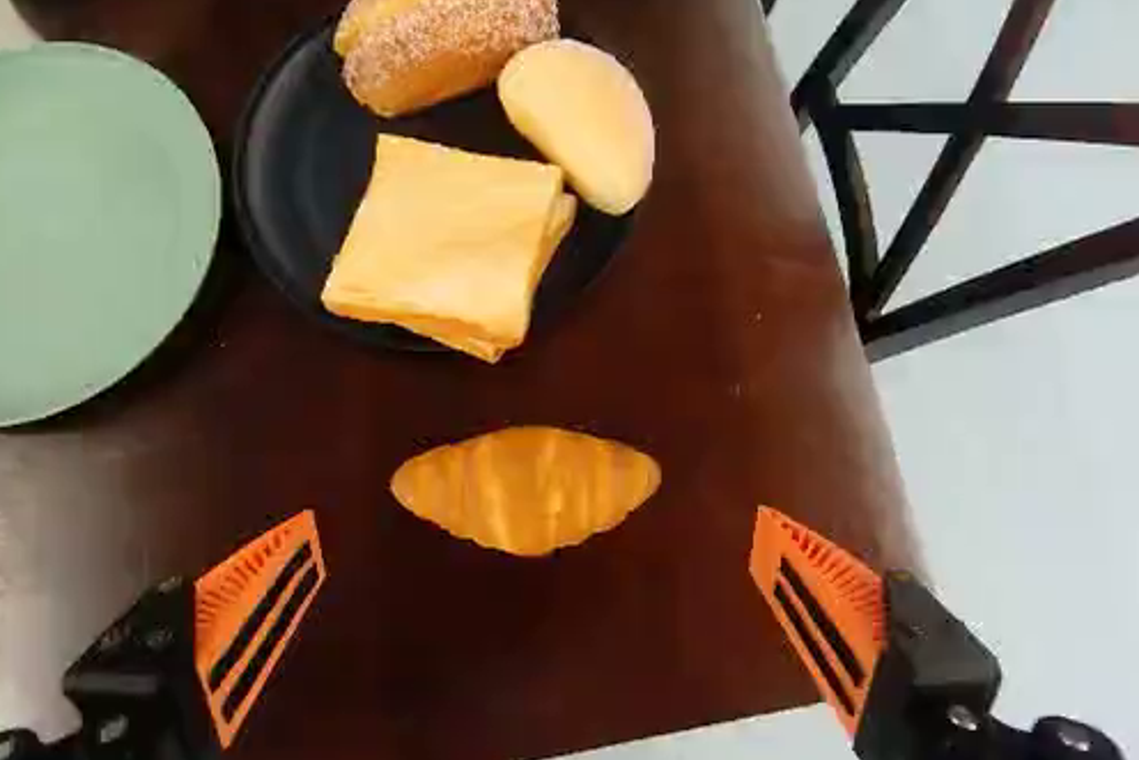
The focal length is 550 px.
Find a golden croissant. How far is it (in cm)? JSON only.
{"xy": [527, 487], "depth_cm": 27.4}
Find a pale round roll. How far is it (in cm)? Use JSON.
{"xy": [572, 97], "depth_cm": 30.3}
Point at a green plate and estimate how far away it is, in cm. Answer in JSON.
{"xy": [21, 244], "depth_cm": 33.5}
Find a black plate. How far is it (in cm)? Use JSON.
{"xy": [306, 141], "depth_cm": 35.1}
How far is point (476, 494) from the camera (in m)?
0.279
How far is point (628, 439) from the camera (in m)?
0.323
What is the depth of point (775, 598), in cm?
16.9
